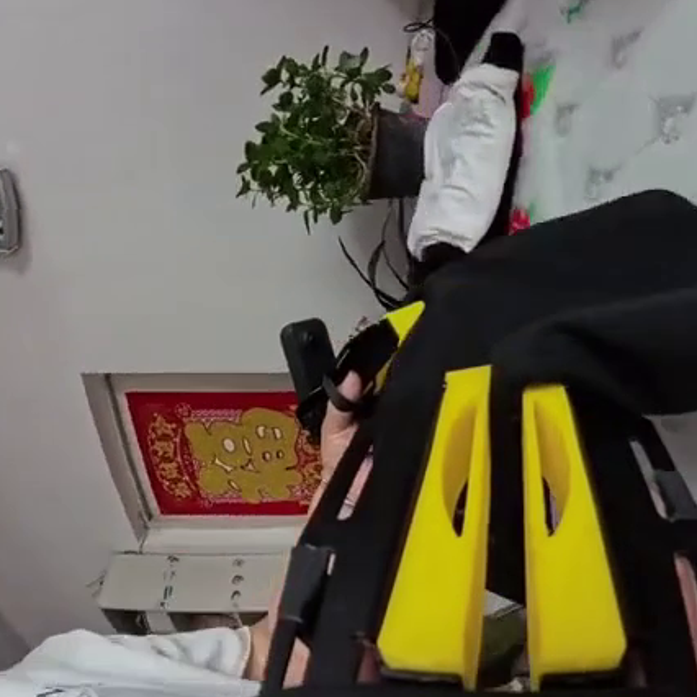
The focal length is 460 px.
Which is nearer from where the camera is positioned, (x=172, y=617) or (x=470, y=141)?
(x=470, y=141)

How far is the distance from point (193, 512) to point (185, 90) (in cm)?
193.4

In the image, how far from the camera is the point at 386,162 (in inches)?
36.30

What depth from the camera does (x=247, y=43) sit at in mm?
1297

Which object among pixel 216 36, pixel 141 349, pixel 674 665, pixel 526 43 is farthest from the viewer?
pixel 141 349

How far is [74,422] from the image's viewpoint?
1.833m

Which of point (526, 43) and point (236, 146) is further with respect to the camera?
point (236, 146)

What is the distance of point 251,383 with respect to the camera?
2002 mm

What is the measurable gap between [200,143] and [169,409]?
114.7 cm

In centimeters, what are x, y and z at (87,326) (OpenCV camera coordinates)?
(-99.8, -9.7, 166.3)

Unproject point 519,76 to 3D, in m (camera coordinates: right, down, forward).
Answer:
(0.225, -0.407, 0.585)

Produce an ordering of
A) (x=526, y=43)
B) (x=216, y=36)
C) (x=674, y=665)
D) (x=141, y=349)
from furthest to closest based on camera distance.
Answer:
(x=141, y=349), (x=216, y=36), (x=526, y=43), (x=674, y=665)

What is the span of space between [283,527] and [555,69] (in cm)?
235.3

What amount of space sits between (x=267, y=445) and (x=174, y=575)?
0.815 metres

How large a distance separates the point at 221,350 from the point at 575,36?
153.0cm

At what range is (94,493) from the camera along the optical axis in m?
2.004

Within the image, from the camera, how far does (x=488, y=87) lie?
572mm

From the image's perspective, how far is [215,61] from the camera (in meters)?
1.318

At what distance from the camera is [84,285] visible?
1.596 metres

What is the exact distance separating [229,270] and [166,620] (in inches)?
64.19

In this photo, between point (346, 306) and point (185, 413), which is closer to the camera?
point (346, 306)

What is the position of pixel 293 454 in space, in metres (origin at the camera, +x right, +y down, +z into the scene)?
(-0.272, 0.490, 2.189)

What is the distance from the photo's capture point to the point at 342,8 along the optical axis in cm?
125.3
